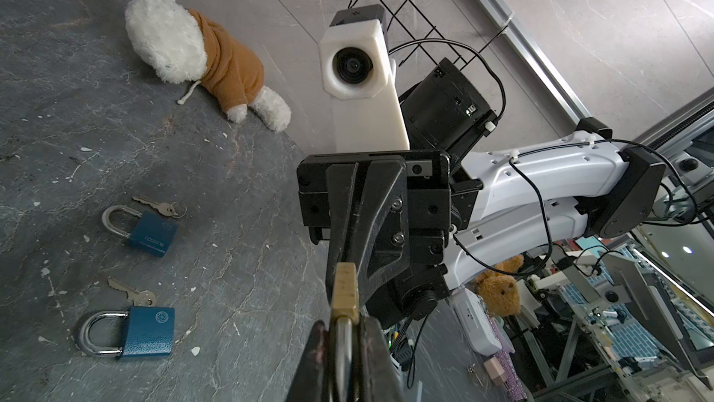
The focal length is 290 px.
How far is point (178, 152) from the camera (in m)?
0.394
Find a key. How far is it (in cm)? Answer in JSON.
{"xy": [143, 298], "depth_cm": 25.7}
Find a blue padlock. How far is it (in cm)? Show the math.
Position in the image: (151, 235)
Edge pixels: (130, 245), (143, 213)
Size in the image = sqrt((143 - 130)**2 + (245 - 213)**2) = 35 px
Real size ~ 3.2 cm
Distance from the camera = focal length * real size / size in the image = 290 * 3.2 / 35 = 26.5 cm
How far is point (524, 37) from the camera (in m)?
0.552
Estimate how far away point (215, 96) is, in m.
0.521
